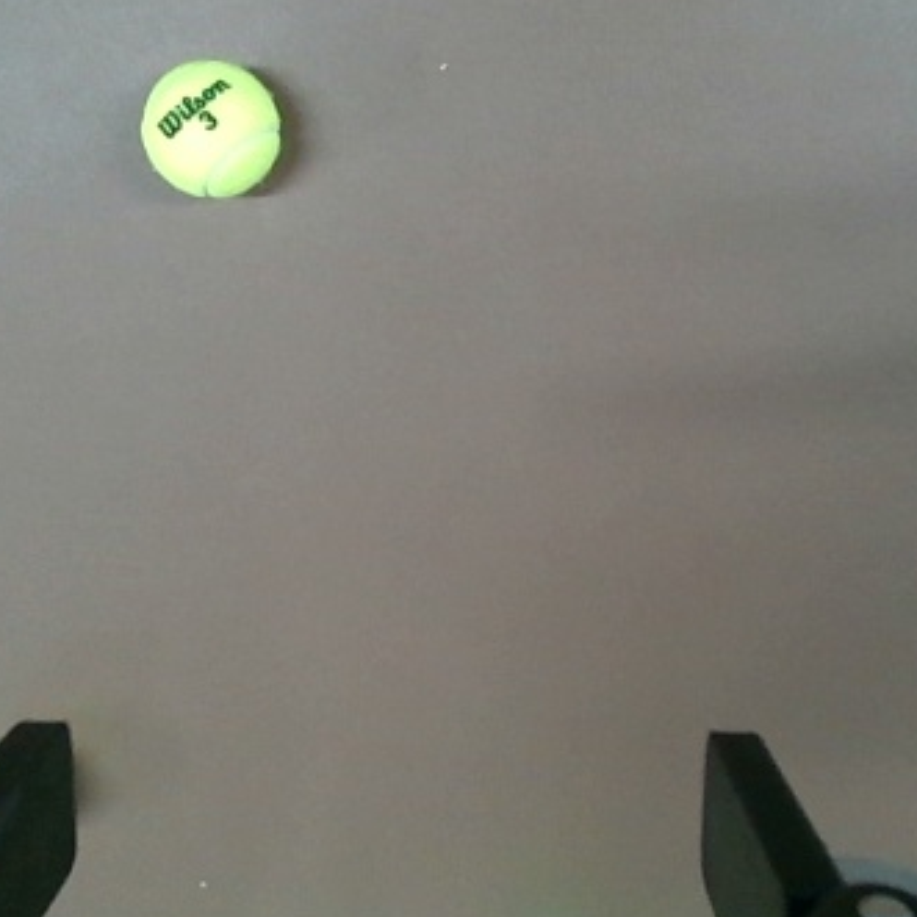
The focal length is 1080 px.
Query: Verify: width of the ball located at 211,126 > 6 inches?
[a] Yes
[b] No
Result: b
